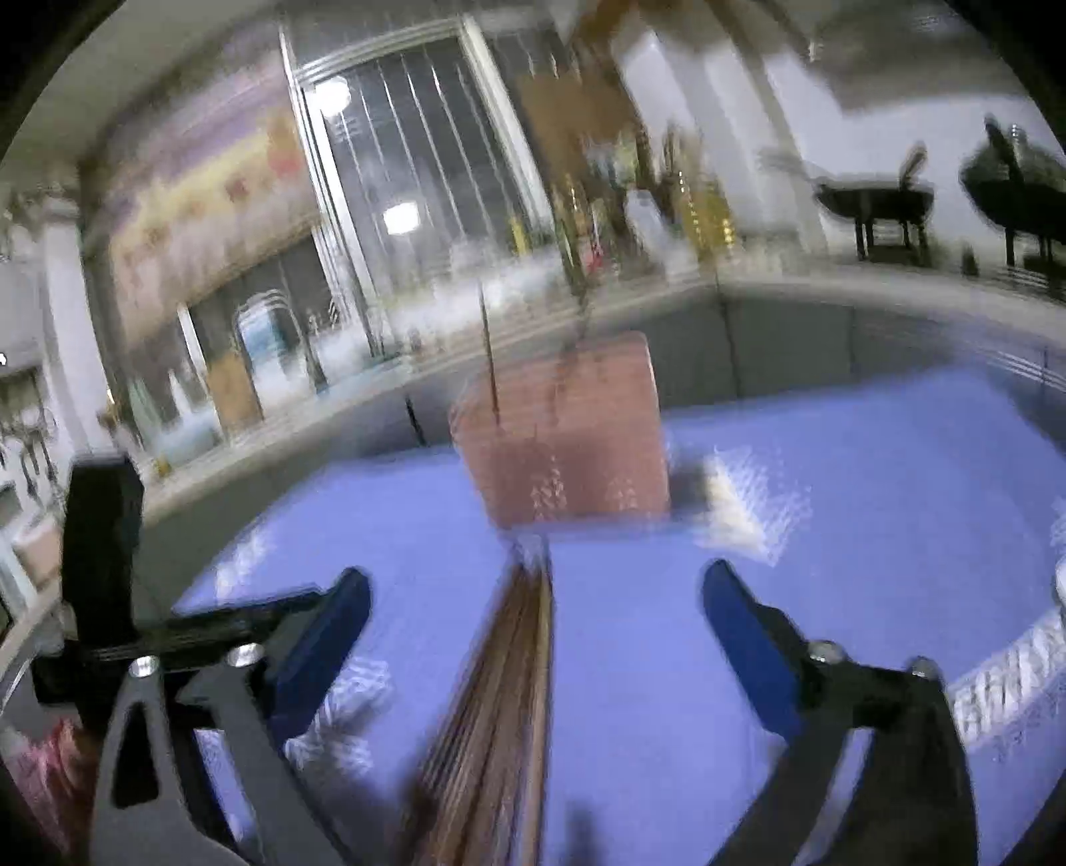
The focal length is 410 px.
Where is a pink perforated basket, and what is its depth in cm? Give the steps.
Pixel: (567, 433)
Edges: (457, 450), (661, 422)
Apparent size = √((661 - 457)² + (450 - 422)²) = 206 px
Physical size ≈ 15.8 cm
Depth = focal length · physical size / apparent size = 410 · 15.8 / 206 = 31.4 cm
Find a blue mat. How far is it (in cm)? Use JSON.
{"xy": [867, 480], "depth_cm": 25.9}
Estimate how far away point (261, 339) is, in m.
1.135
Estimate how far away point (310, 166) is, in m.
1.024
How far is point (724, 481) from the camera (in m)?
0.334
